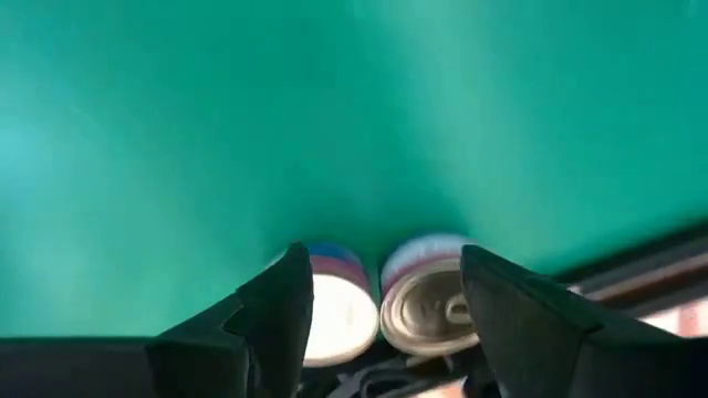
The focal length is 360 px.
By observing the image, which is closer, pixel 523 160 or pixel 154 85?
pixel 154 85

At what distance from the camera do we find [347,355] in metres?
0.25

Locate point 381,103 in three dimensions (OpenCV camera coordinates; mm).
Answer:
(13, -56, 206)

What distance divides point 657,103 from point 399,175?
16.5 centimetres

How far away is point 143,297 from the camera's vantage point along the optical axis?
26.9 cm

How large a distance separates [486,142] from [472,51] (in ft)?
0.18

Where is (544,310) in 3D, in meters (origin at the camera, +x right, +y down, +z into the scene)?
(0.035, 0.020, 0.066)

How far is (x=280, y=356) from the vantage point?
74mm

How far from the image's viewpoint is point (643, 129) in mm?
227

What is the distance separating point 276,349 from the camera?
0.07 meters

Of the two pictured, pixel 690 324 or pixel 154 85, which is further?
pixel 690 324

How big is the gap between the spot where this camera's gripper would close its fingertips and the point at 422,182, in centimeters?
13.4

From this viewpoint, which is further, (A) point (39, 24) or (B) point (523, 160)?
(B) point (523, 160)

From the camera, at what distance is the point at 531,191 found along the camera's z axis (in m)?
0.24

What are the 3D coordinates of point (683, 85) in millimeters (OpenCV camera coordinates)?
(197, -70, 214)

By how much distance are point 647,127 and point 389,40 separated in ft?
0.58

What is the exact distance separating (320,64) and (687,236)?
305mm

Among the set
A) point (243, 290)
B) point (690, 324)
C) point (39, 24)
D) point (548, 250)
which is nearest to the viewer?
point (243, 290)

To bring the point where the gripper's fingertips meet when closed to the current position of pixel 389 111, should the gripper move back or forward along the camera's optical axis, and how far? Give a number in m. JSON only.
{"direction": "forward", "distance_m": 0.100}

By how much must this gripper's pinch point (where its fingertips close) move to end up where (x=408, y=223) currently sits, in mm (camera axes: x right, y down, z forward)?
(25, -2, 142)

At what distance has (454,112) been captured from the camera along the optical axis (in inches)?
8.36

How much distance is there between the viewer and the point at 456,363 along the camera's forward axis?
26.6 centimetres

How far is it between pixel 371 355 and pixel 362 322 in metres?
0.07

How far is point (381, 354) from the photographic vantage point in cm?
29.6

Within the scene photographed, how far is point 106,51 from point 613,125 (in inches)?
11.63

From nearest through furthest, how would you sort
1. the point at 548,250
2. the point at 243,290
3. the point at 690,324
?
the point at 243,290
the point at 548,250
the point at 690,324

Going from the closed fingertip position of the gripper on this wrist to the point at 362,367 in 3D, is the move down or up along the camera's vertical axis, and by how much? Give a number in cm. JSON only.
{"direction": "down", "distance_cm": 12.1}
